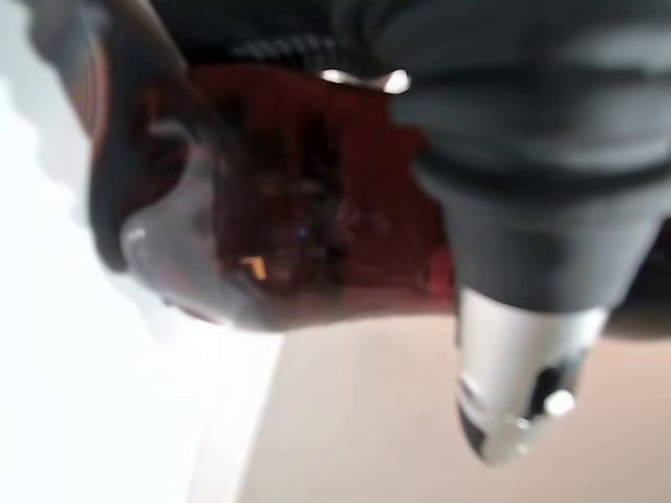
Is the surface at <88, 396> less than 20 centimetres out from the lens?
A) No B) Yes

B)

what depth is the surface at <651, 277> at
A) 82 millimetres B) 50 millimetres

A)

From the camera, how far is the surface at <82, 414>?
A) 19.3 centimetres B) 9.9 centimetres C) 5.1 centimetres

B)

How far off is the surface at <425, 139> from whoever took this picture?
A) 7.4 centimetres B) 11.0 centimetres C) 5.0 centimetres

A)

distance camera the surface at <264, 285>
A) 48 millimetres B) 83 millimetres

B)

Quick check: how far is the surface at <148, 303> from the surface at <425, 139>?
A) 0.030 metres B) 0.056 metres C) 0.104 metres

C)

